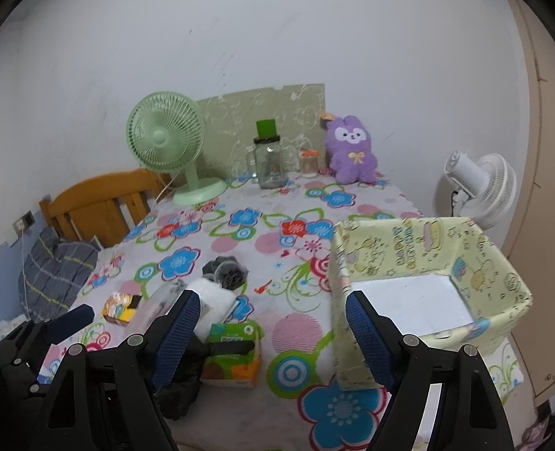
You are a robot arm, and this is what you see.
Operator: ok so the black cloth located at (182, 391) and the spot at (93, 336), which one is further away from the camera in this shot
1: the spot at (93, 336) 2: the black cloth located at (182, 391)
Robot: 1
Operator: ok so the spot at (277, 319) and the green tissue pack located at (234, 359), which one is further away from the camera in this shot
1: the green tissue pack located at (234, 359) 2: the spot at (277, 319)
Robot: 2
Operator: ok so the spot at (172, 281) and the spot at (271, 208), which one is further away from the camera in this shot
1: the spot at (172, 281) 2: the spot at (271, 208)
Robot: 2
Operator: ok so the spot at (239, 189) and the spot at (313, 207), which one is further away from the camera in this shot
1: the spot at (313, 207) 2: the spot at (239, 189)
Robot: 2
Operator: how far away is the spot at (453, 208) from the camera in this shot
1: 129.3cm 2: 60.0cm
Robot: 2
